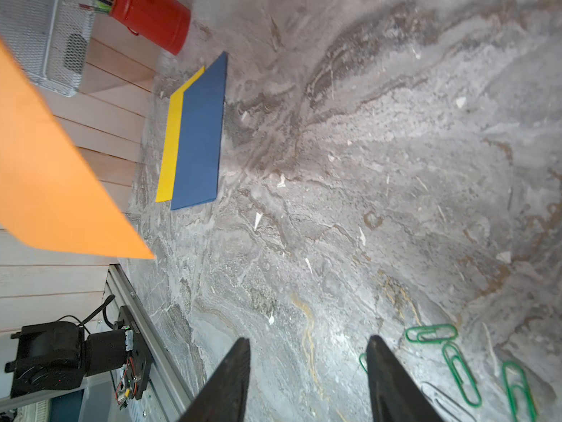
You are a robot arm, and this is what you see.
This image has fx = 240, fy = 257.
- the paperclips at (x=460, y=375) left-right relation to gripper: Right
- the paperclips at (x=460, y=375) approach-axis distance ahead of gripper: 0.018 m
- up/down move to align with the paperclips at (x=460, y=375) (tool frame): Down by 0.042 m
